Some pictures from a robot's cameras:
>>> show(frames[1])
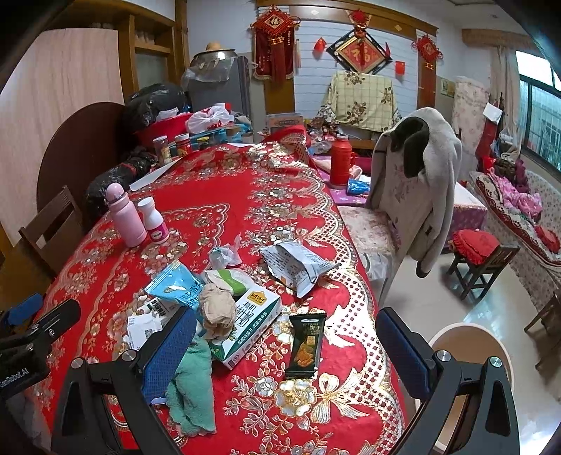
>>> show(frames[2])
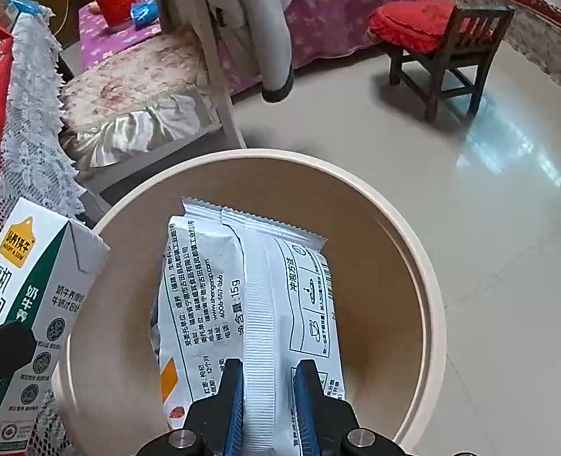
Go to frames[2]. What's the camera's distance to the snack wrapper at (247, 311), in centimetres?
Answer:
approximately 12.6 cm
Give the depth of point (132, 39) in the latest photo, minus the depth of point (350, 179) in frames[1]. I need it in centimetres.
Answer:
-29.0 cm
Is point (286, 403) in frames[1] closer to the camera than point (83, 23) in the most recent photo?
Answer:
yes
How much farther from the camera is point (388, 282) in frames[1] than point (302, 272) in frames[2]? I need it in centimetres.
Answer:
75.1 cm
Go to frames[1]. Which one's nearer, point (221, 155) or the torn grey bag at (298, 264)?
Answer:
the torn grey bag at (298, 264)
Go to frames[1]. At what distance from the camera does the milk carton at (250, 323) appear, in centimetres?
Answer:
approximately 26.3 cm
